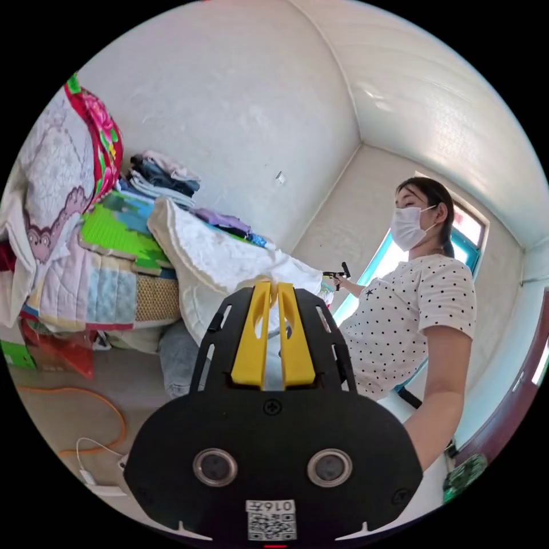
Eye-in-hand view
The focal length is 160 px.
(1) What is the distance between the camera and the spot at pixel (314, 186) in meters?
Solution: Around 1.85 m.
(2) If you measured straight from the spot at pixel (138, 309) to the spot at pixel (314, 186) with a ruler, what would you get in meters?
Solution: Around 2.19 m.
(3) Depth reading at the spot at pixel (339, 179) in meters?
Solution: Around 2.07 m.
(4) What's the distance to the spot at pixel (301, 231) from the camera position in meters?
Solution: Around 2.28 m.
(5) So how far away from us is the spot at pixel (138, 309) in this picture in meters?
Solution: Around 0.20 m.
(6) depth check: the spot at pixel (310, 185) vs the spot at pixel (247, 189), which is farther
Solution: The spot at pixel (310, 185).
